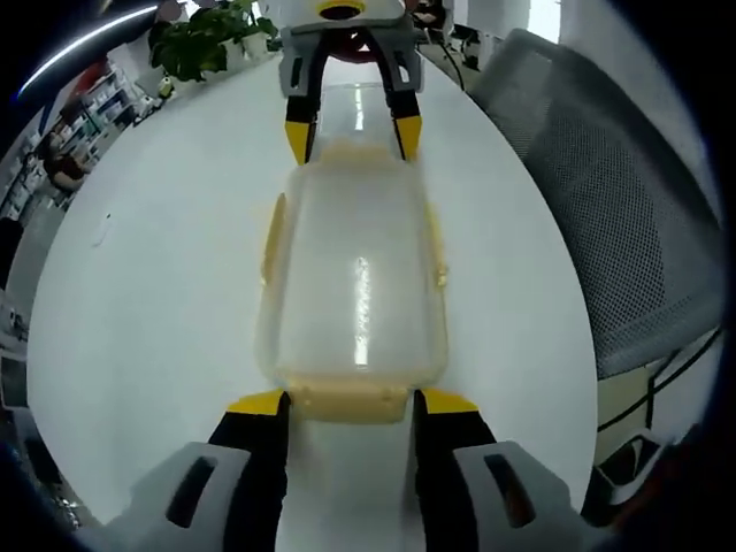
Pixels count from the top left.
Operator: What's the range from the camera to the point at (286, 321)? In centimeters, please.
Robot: 14.5 cm.
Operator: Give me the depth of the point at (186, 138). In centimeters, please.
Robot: 28.0 cm.
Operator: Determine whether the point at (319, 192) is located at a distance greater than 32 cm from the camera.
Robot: No.
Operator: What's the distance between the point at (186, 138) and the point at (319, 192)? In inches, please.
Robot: 12.8 in.
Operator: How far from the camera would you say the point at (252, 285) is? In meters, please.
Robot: 0.156 m.
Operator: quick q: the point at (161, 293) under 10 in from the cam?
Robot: Yes.
